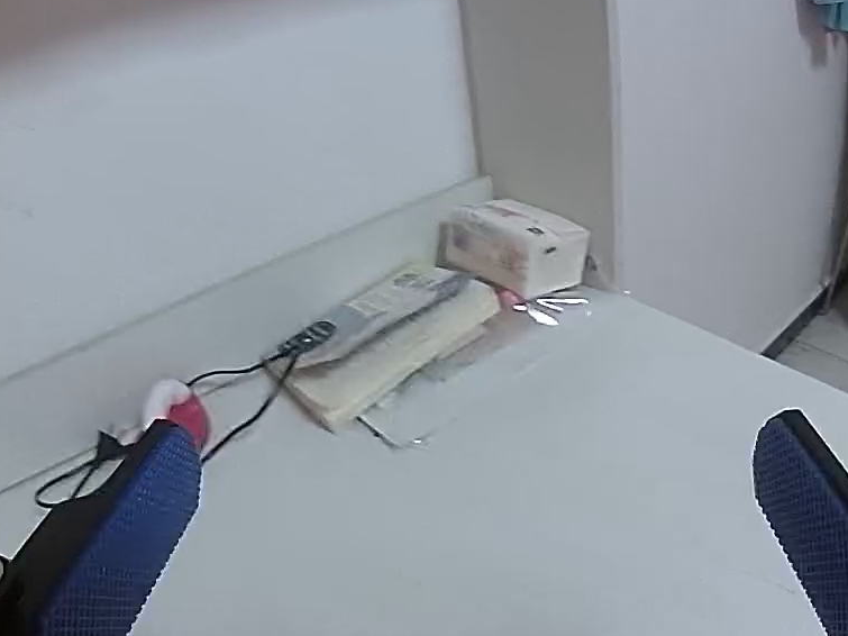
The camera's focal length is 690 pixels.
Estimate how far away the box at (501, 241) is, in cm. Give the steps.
Actual size ≈ 15.7 cm
Endpoints: (447, 219), (583, 274)
Size in pixels = √((583 - 447)² + (274 - 219)²) = 147 px
Distance = focal length × actual size / size in pixels = 690 × 15.7 / 147 = 73.7 cm
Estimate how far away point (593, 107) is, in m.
0.646
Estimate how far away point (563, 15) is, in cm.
62.8
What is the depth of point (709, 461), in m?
0.503
